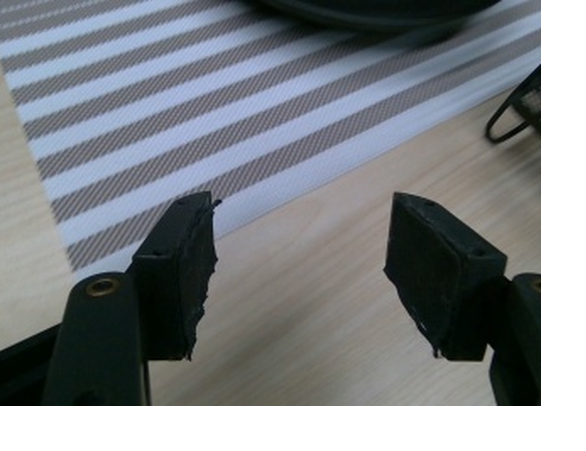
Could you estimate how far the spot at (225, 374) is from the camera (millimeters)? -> 130
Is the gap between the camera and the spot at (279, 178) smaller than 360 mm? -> yes
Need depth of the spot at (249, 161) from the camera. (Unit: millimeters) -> 169
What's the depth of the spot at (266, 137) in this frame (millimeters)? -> 175
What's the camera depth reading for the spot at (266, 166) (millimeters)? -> 168
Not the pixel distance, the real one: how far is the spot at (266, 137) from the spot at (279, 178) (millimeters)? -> 23
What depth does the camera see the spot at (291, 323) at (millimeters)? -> 139
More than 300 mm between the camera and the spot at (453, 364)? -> no
